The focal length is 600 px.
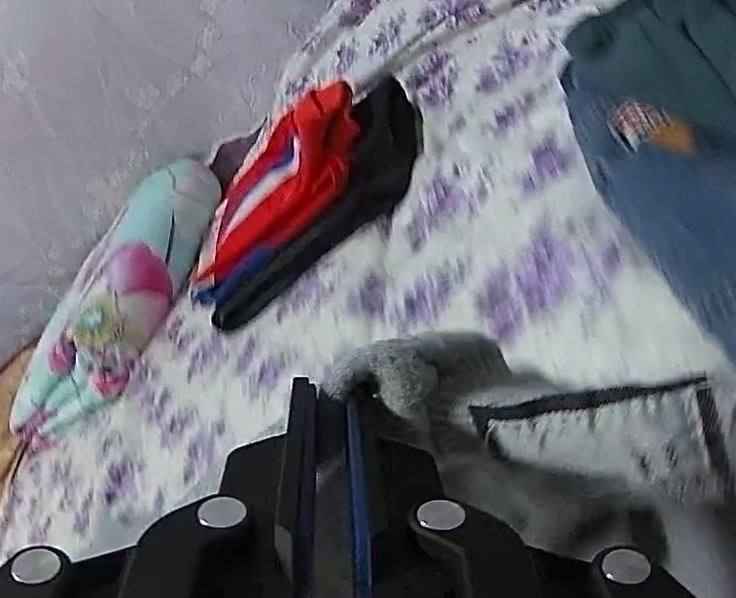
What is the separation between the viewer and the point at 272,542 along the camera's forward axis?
7.7 centimetres

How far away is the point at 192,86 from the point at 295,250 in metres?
0.514

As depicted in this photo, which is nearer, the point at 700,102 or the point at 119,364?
the point at 700,102

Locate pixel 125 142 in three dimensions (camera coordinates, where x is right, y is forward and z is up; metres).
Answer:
(-0.426, 0.972, 0.272)

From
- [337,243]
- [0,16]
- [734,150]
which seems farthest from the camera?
[0,16]

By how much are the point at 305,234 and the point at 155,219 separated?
0.438m

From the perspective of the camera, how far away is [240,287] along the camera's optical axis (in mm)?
569

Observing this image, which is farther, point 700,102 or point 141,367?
point 141,367

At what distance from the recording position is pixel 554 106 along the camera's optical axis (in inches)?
15.00

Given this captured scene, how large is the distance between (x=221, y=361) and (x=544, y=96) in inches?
14.93

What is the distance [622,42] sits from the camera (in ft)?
0.873

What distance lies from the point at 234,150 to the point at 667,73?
2.749 ft

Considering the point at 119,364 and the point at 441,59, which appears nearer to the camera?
the point at 441,59

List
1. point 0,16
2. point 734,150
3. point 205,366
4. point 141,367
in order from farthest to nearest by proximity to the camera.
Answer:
point 0,16, point 141,367, point 205,366, point 734,150

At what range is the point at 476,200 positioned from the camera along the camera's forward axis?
1.284 ft

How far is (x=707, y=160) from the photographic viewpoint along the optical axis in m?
0.190

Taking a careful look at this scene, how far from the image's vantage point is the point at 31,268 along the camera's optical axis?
3.805 feet

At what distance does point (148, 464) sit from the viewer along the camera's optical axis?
54.4cm

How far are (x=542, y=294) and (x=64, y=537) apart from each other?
561 millimetres

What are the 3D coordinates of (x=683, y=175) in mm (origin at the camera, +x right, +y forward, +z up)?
(118, 197, 43)

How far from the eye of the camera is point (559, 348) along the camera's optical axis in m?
0.253

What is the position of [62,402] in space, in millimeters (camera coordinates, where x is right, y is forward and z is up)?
(-456, 814, -164)

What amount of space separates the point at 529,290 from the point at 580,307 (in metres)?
0.042
